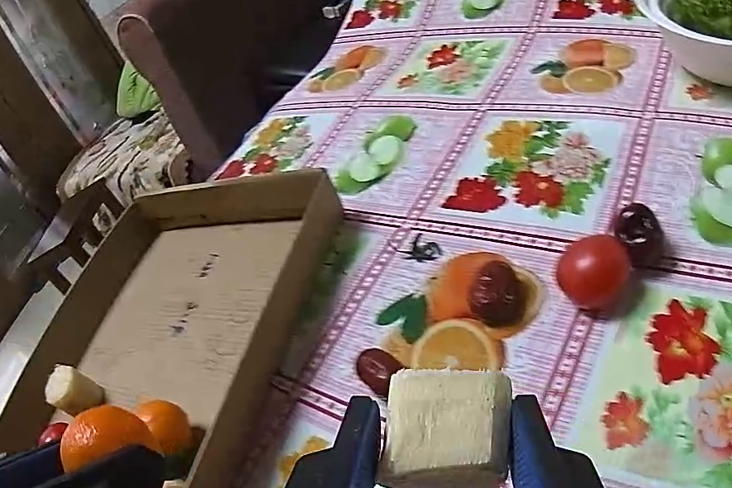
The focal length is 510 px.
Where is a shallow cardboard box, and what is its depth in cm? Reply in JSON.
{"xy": [185, 305], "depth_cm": 31.2}
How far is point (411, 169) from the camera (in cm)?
34.2
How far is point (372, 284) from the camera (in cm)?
28.3
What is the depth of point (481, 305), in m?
0.233
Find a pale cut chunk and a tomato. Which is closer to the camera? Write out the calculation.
Pale cut chunk: at (447, 436), depth ≈ 10.7 cm
Tomato: at (593, 268), depth ≈ 21.3 cm
Compare the depths: 10.7 < 21.3
Answer: pale cut chunk
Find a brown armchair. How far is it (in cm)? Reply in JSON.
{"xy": [226, 30], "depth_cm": 121.8}
